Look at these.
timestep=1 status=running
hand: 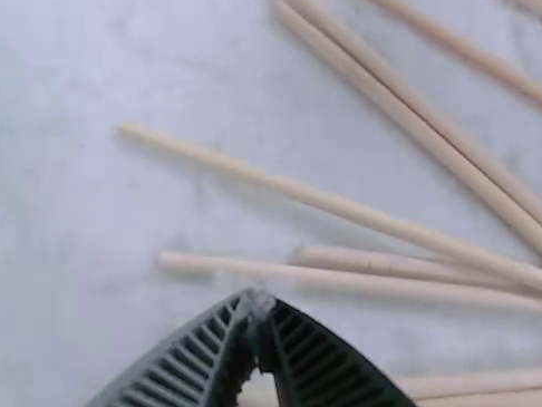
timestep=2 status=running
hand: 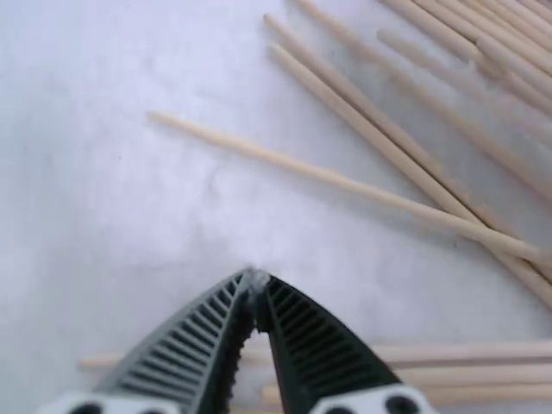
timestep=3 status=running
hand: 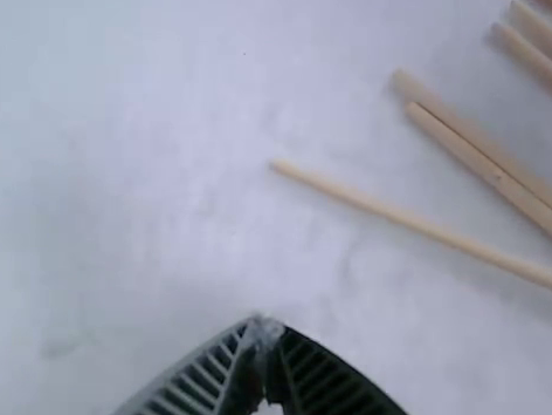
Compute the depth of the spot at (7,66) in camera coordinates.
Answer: 21.7 cm
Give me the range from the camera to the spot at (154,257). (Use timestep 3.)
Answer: 17.1 cm
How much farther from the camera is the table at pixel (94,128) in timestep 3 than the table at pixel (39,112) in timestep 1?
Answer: 3.8 cm
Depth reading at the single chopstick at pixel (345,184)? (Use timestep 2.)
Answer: 15.0 cm
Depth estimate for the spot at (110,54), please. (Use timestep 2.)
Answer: 16.6 cm
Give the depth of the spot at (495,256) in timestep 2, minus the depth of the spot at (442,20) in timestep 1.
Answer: -2.1 cm
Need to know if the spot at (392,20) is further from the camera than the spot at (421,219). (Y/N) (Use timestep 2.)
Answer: Y
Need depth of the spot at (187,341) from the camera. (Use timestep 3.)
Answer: 15.7 cm
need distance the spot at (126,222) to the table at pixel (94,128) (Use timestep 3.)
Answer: 4.2 cm
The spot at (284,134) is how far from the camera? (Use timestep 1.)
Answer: 15.4 cm
